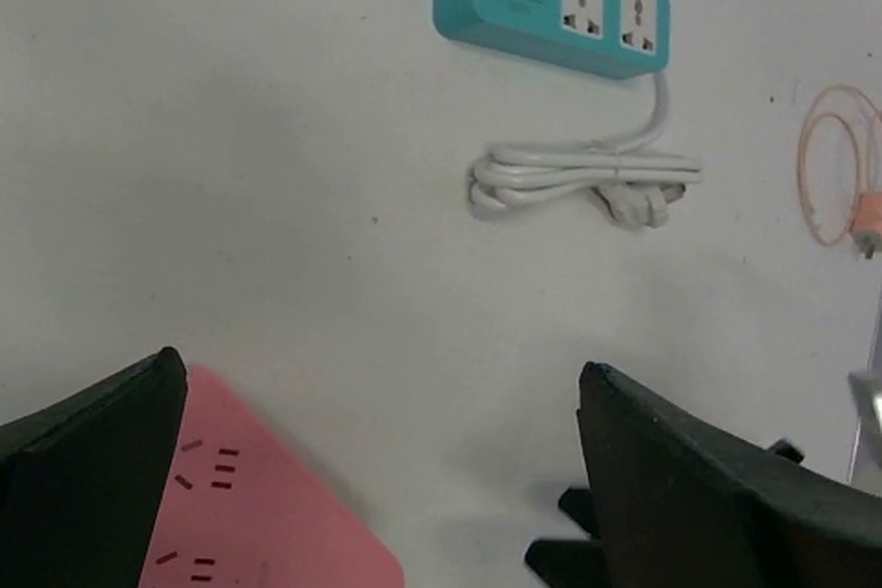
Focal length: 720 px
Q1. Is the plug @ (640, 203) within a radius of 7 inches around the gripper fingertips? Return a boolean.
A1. False

